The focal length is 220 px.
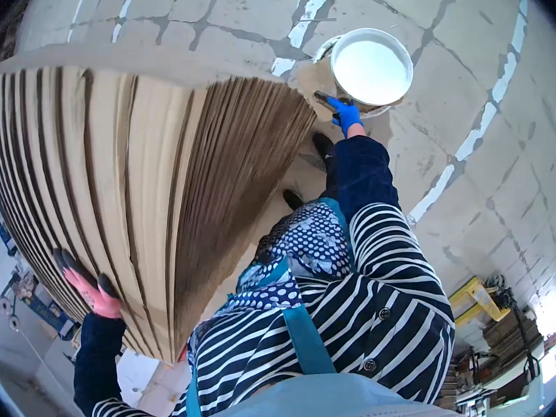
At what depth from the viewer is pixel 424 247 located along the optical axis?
4.088 feet

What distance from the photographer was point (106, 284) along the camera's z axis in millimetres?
256

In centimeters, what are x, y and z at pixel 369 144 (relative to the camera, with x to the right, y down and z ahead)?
(18.7, -13.1, 40.2)

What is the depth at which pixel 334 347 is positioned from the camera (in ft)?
0.555

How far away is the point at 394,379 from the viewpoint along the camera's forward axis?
0.402 feet

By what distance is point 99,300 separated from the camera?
25.0 centimetres

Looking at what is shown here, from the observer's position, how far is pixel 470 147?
79.9 cm

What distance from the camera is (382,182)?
0.362 meters

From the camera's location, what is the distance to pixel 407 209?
1136mm

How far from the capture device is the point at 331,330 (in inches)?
7.44

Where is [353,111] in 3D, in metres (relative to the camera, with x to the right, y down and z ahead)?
(0.205, -0.264, 0.523)
